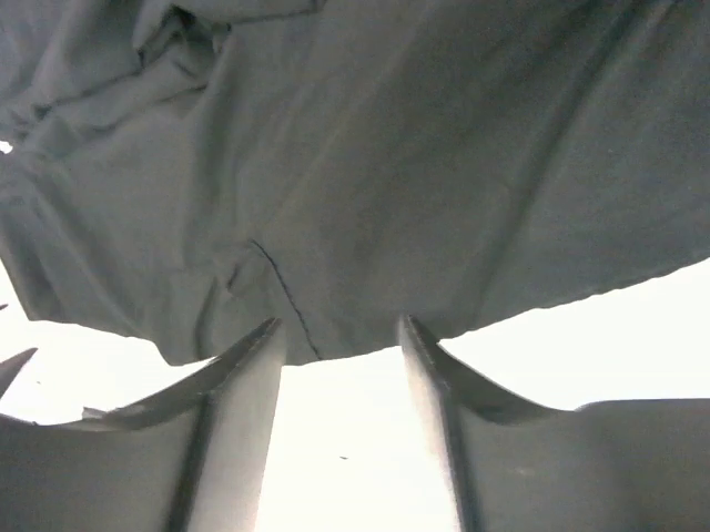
[INFO] more distant of the waist cloth near (366, 166) / the point at (541, 225): The waist cloth near (366, 166)
[INFO] the point at (328, 478) observed depth: 12.5 in
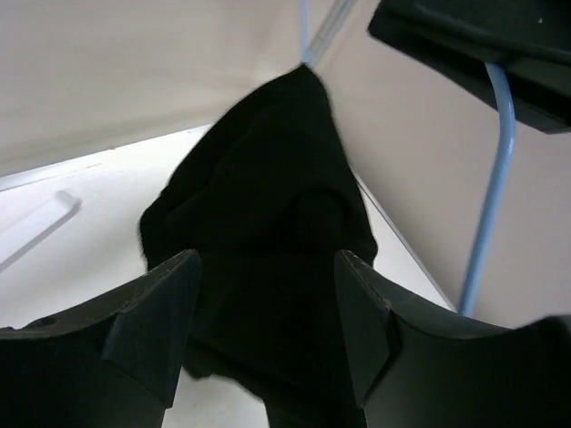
[INFO] more distant of the point at (536, 208) / the trousers near (266, 187): The point at (536, 208)
[INFO] the point at (274, 52) observed depth: 24.5 in
